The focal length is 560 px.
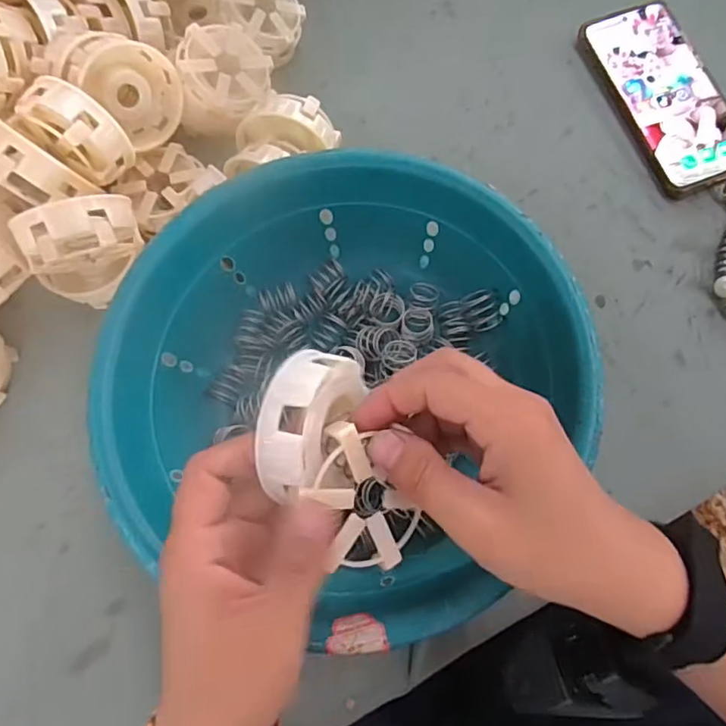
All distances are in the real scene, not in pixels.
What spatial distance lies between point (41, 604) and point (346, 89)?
1.366 ft

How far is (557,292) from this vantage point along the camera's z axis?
0.312 metres

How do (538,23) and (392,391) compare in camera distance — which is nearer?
(392,391)

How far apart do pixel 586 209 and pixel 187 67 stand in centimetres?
30.1

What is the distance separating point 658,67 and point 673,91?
0.95 inches

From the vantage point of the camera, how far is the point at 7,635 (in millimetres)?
358

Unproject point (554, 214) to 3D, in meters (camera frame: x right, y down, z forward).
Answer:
(0.147, -0.114, 0.414)

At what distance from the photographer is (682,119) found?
1.354 ft

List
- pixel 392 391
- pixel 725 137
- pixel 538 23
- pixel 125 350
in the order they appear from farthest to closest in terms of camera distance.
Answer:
pixel 538 23 → pixel 725 137 → pixel 125 350 → pixel 392 391

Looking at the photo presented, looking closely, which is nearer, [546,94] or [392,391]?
[392,391]

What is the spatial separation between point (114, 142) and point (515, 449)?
313mm

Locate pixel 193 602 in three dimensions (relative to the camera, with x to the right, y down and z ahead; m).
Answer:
(-0.061, 0.088, 0.218)

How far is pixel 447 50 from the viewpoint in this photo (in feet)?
1.492

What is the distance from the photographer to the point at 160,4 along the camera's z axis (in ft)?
1.350

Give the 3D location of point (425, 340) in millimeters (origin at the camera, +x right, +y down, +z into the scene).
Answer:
(43, -16, 376)

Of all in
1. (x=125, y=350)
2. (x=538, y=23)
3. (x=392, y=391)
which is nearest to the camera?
(x=392, y=391)

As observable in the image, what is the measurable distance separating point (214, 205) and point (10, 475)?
220 millimetres

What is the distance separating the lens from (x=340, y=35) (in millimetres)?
459

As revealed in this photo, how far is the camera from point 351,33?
460 mm

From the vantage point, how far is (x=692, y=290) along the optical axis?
389 millimetres

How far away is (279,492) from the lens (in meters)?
0.235

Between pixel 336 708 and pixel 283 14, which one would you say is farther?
pixel 283 14

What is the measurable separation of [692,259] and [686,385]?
98 mm
